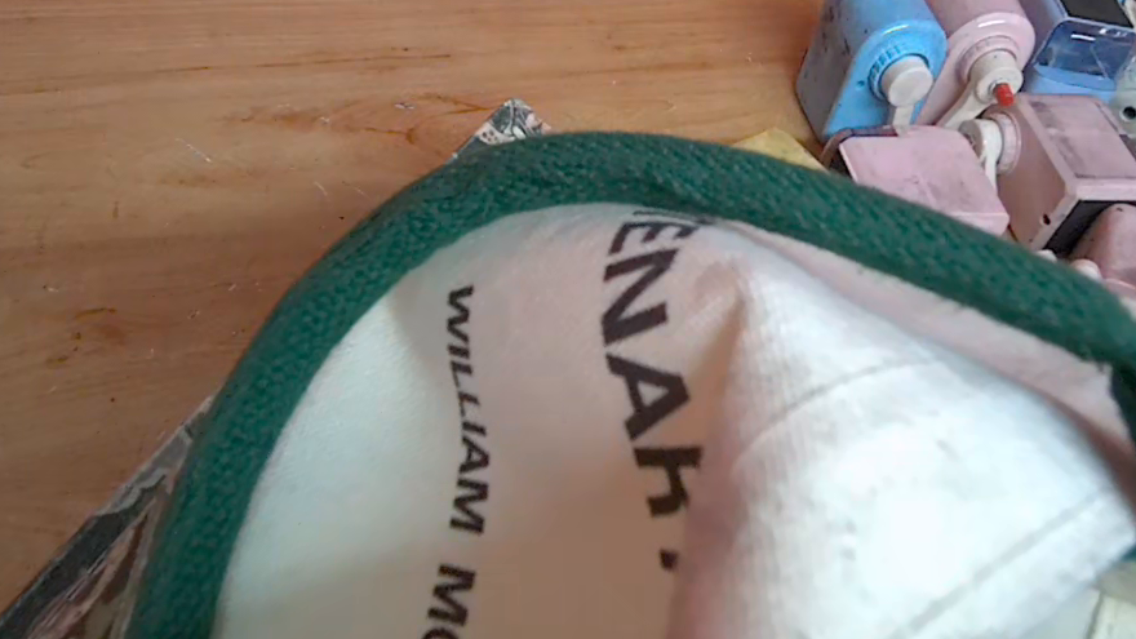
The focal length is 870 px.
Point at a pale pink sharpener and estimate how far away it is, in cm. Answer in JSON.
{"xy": [915, 164], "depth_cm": 42.5}
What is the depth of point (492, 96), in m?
0.479
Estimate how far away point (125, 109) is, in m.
0.422
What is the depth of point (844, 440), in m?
0.093
